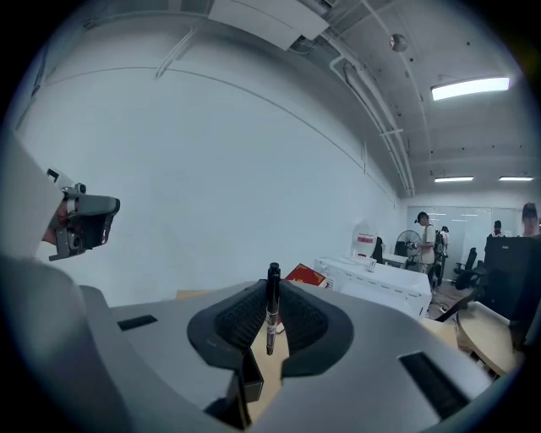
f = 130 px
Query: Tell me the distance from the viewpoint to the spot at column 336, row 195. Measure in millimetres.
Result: Approximately 1322 millimetres.
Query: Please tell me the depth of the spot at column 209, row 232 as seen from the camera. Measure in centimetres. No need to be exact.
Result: Approximately 71 centimetres.
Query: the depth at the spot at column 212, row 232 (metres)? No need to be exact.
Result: Maybe 0.72 metres.
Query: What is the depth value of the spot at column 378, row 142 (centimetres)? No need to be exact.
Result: Looks like 216 centimetres.
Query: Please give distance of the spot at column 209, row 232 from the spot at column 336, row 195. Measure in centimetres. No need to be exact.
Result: 129 centimetres or so.
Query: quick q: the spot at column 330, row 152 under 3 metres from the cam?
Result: yes
